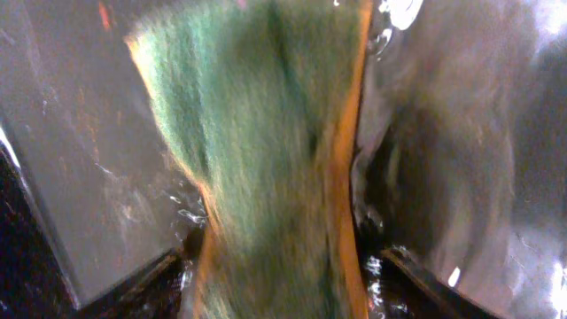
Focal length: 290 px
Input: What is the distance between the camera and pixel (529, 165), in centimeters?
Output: 8
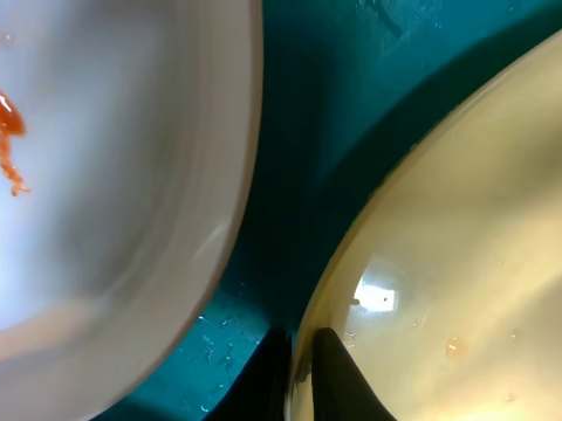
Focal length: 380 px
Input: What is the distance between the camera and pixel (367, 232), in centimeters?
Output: 9
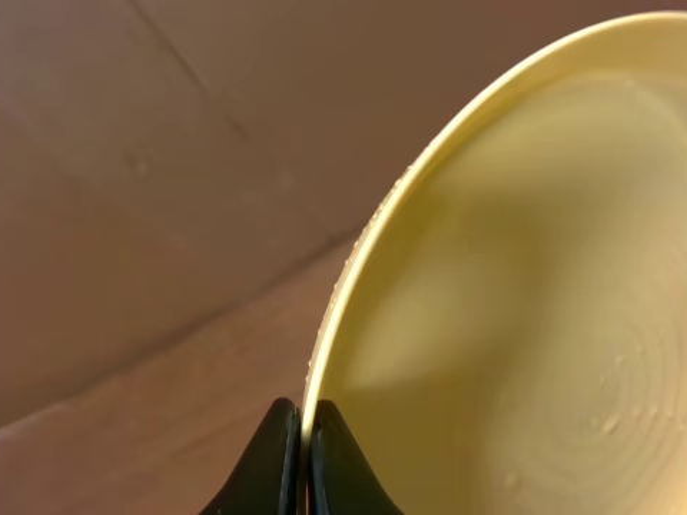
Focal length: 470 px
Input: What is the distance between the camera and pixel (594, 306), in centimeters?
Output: 14
